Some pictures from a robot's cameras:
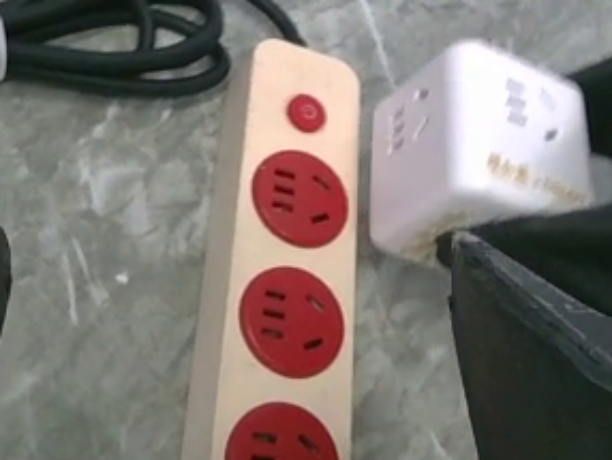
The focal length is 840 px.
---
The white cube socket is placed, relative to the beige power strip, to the right in this shot.
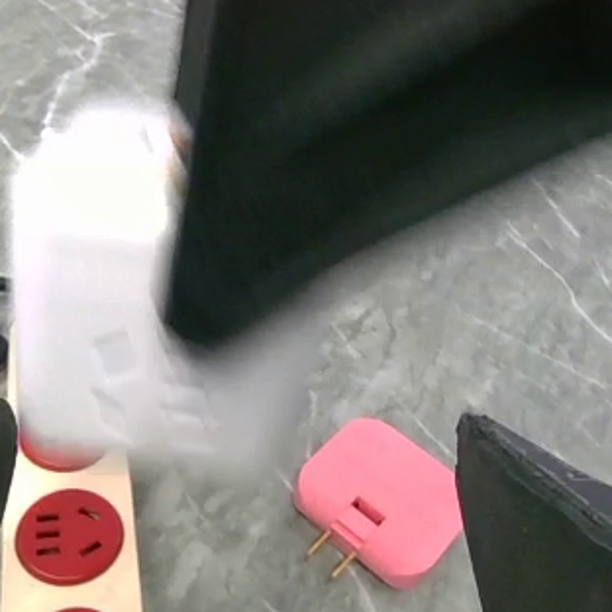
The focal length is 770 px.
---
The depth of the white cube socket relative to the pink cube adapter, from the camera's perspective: closer.
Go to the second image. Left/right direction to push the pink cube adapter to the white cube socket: left.
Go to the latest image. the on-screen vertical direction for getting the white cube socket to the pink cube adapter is down
